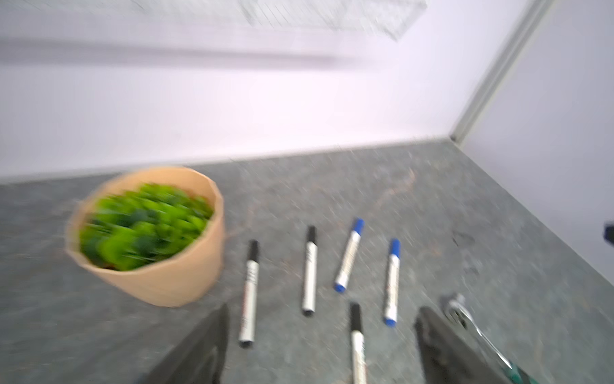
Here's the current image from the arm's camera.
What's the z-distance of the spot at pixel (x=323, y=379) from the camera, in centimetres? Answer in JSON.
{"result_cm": 27}
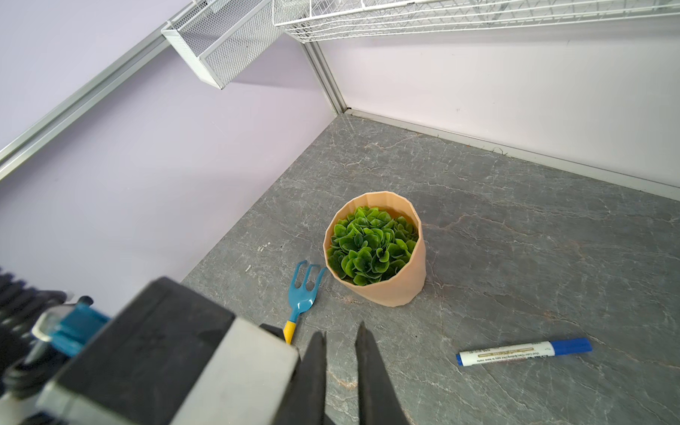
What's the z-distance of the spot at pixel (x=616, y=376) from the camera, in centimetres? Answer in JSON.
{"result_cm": 26}
